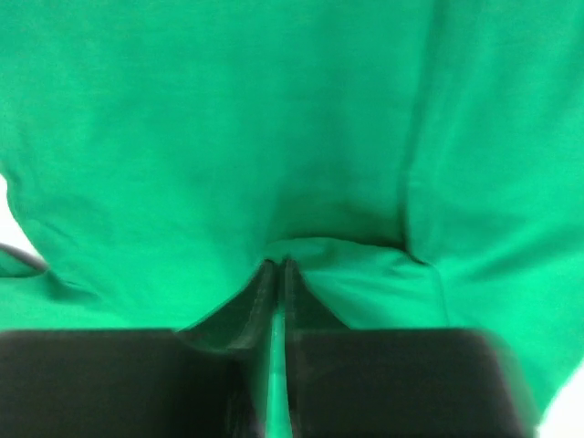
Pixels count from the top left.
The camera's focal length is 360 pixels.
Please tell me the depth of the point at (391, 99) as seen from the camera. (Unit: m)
roughly 0.139 m
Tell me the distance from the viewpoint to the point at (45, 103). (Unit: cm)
roughly 14.8 cm
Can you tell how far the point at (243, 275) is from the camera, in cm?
roughly 19.7 cm
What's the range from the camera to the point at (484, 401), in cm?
roughly 3.0 cm
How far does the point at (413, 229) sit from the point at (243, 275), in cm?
roughly 9.3 cm
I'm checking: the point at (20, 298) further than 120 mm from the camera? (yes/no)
yes
